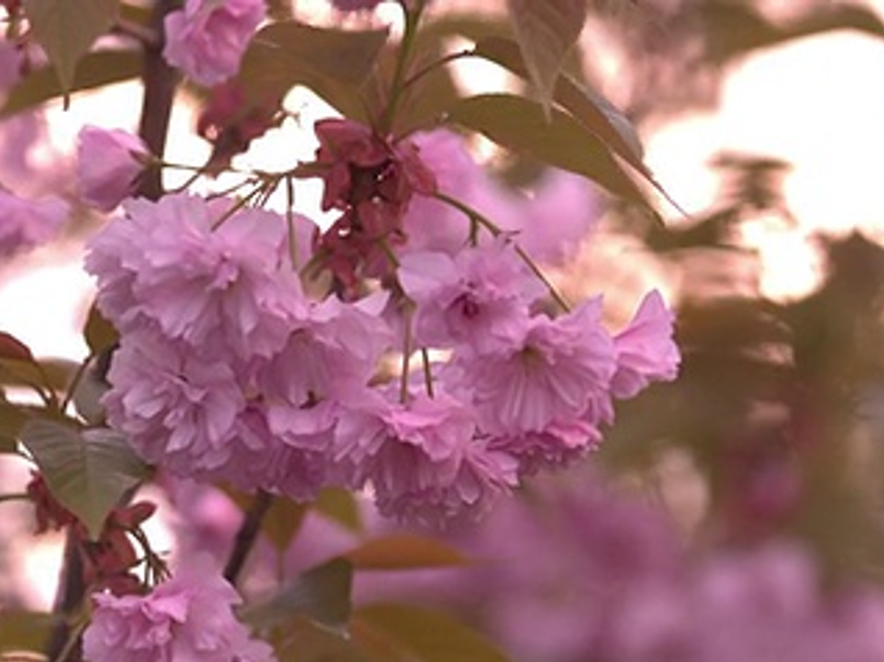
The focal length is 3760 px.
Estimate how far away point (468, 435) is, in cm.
85.3
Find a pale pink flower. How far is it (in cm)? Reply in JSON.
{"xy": [1, 221], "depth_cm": 100.0}
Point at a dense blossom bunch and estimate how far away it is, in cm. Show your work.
Pixel: (354, 362)
Endpoints: (104, 312), (671, 374)
Span in the image = √((671 - 104)² + (374 - 312)²) = 570 px
Actual span ≈ 12.9 cm
Distance = focal length · actual span / span in the image = 3760 · 12.9 / 570 = 85.1 cm
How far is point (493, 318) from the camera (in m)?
0.850
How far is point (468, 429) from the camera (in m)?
0.853
